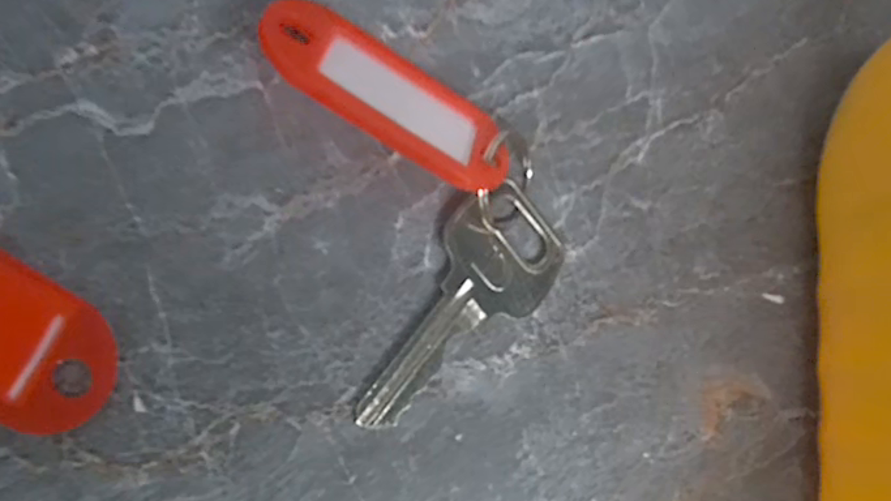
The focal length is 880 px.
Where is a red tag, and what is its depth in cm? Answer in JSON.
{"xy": [325, 51], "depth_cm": 15.0}
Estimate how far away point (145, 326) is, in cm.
14.8
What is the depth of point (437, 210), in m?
0.168
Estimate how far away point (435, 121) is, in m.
0.156
